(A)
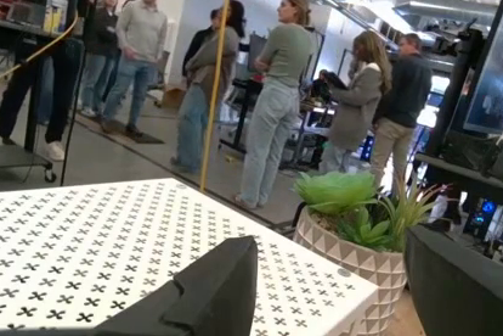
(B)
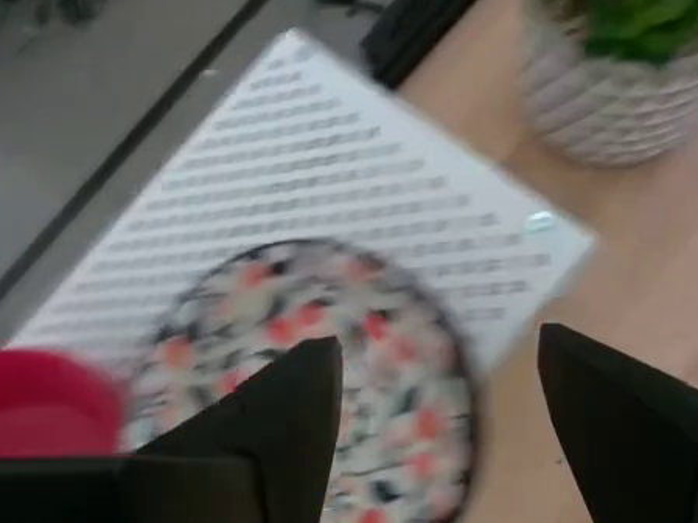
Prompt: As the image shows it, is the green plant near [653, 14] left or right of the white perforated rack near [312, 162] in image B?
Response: right

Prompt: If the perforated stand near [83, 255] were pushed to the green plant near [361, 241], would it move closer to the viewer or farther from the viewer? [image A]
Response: farther

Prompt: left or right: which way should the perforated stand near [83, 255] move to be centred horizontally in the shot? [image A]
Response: right

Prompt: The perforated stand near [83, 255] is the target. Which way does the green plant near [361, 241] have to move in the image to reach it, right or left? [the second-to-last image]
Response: left

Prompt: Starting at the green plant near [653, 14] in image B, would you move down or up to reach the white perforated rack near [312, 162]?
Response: down

